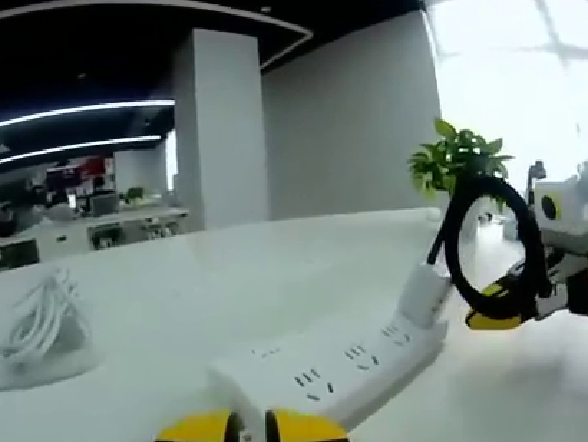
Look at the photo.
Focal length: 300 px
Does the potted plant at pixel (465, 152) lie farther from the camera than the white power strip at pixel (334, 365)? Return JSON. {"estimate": true}
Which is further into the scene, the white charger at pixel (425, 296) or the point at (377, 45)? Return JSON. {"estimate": "point at (377, 45)"}
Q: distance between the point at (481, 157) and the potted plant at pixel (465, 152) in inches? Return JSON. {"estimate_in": 2.2}
